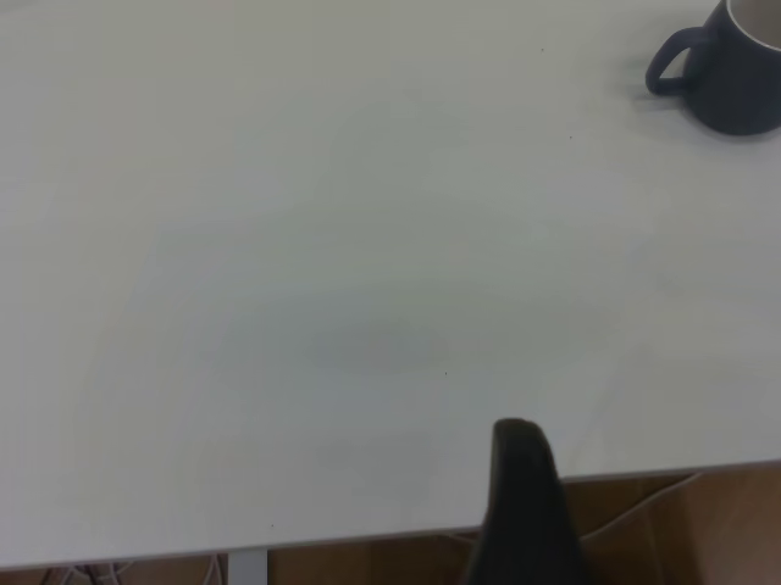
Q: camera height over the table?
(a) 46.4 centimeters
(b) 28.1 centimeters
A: a
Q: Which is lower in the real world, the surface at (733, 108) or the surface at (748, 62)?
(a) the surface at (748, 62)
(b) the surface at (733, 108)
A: b
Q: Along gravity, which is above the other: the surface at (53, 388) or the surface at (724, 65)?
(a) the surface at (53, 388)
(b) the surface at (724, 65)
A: b
